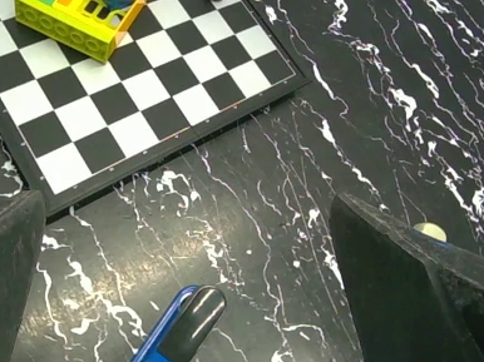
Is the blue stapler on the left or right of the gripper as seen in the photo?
left
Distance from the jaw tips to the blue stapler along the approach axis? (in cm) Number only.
3.7
